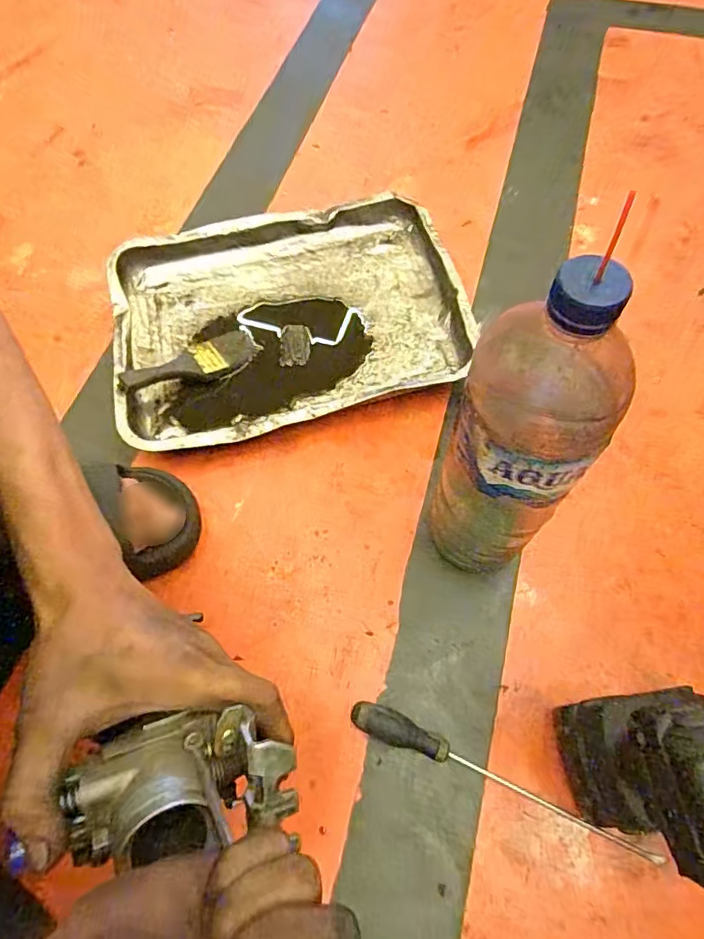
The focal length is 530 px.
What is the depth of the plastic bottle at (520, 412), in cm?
36.1
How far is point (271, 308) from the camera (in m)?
0.584
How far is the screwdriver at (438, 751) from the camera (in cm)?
40.7
